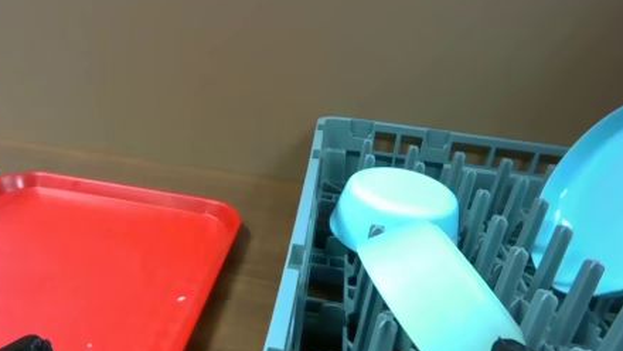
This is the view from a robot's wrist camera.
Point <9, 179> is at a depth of 50.8 cm.
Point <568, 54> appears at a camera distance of 55.8 cm.
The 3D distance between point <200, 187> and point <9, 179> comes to 22.5 cm.
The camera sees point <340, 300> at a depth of 41.0 cm.
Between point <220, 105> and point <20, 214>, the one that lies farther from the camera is point <220, 105>.
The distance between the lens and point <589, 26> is 54.5 cm.
